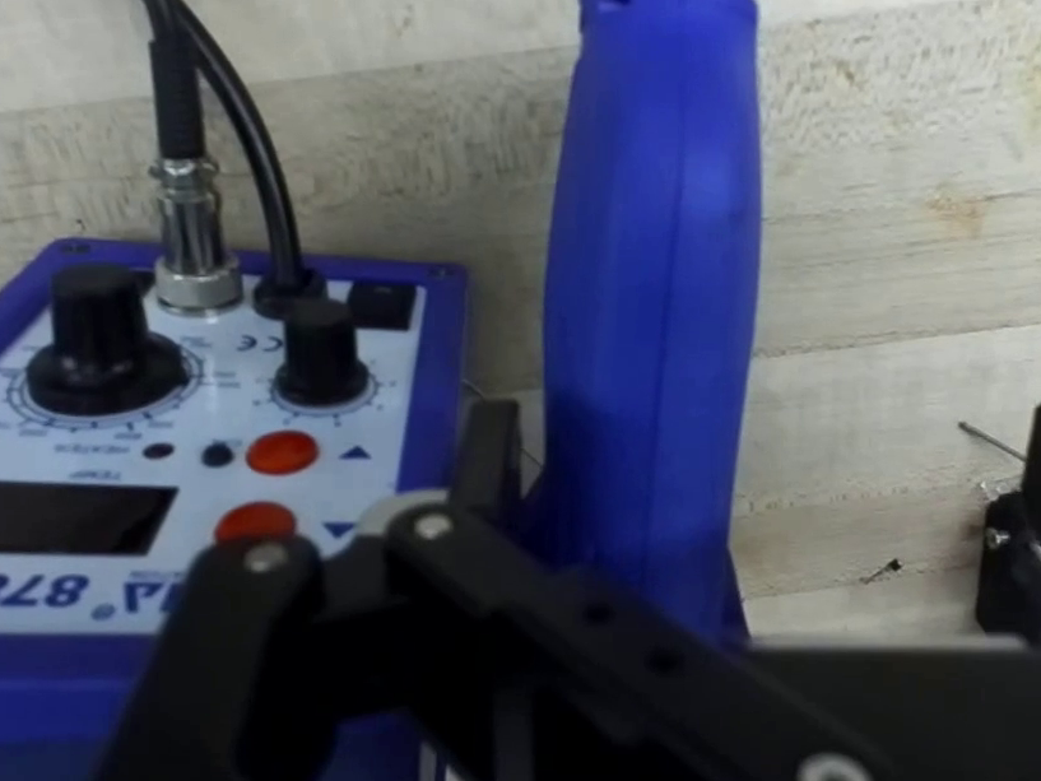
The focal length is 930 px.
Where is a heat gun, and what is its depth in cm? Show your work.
Position in the image: (656, 259)
Edges: (548, 254), (759, 262)
Size in pixels = √((759 - 548)² + (262 - 254)²) = 211 px
Physical size ≈ 3.6 cm
Depth = focal length × physical size / size in pixels = 930 × 3.6 / 211 = 15.9 cm
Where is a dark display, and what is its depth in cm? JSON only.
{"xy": [54, 516], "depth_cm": 14.7}
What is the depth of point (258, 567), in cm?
10.4
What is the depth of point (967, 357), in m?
0.275
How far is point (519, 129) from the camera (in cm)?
23.2
